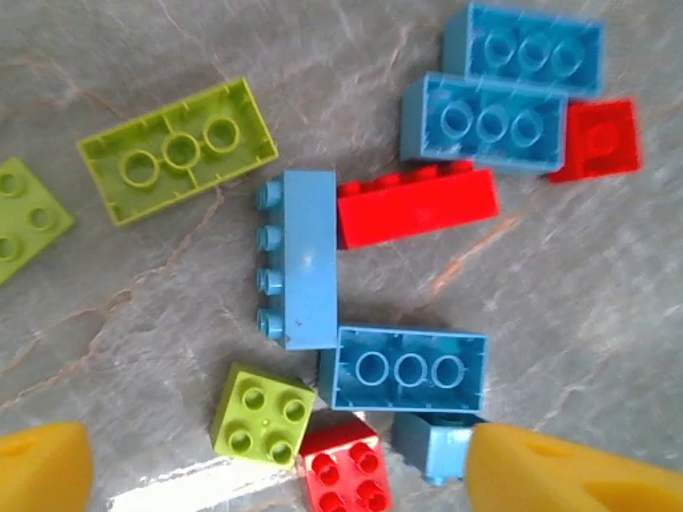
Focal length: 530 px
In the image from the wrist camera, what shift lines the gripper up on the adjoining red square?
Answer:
Right by 2.7 cm, down by 9.1 cm.
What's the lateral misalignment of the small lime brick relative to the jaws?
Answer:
Left by 0.4 cm.
